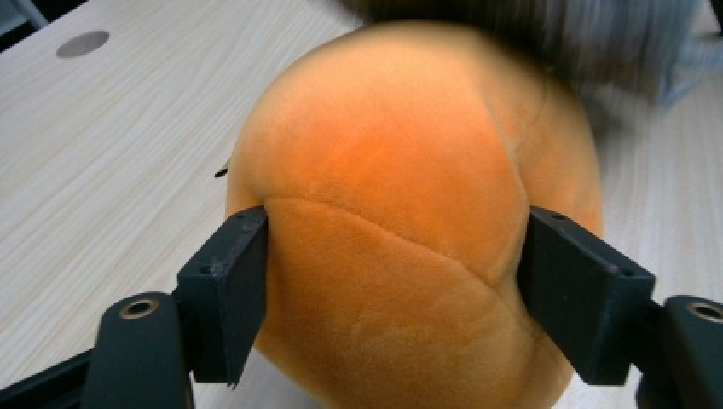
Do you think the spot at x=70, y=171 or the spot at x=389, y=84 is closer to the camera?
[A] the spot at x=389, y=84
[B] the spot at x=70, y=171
[A]
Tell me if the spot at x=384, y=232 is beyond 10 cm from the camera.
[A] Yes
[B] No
[B]
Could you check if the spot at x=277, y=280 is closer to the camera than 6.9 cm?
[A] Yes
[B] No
[B]
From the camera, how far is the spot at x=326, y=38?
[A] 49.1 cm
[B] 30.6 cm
[B]
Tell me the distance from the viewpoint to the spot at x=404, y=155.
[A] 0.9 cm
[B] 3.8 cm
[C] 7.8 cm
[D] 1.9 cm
[C]
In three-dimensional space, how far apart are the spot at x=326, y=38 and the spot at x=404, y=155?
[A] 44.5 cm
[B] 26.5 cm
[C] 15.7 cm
[B]
